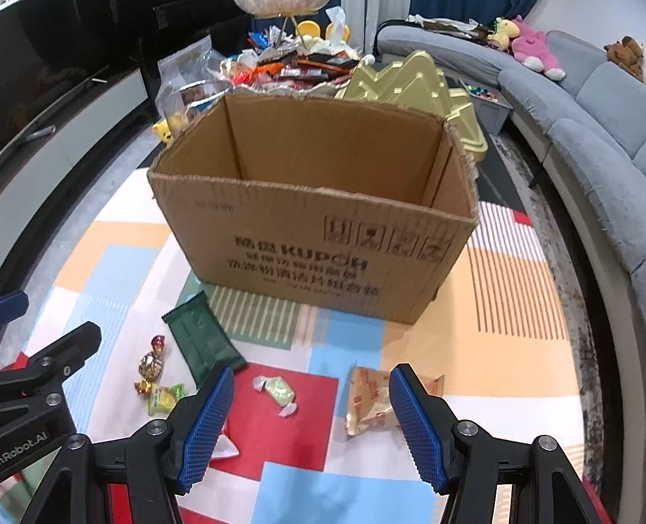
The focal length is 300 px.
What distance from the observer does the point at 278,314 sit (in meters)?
0.290

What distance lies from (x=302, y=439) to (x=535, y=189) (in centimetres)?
145.2

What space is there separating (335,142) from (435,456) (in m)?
0.295

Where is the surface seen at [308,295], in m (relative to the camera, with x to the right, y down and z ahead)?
(-0.013, 0.031, 0.277)

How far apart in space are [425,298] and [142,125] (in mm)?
1904

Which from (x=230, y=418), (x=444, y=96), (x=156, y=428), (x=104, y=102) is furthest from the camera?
(x=104, y=102)

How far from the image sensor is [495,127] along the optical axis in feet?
4.482

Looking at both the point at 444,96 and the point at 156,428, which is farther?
the point at 444,96

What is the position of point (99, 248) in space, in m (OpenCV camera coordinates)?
(-0.321, -0.026, 0.344)

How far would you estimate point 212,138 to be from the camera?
0.892 ft

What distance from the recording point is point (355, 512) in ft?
0.586

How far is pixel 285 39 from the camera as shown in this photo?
73.4 cm

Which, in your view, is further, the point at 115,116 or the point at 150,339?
the point at 115,116

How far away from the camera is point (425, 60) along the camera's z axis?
284 millimetres

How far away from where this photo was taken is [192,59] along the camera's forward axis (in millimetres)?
458

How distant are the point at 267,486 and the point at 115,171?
5.091 ft

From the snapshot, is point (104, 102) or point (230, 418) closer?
point (230, 418)

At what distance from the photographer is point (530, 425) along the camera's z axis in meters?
0.215

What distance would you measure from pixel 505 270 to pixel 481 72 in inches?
66.69

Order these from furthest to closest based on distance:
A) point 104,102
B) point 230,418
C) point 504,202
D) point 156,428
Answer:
point 104,102
point 504,202
point 230,418
point 156,428

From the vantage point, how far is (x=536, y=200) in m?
1.070

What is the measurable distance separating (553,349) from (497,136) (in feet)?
5.211

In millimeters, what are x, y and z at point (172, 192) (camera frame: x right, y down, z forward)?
(-108, -53, 194)
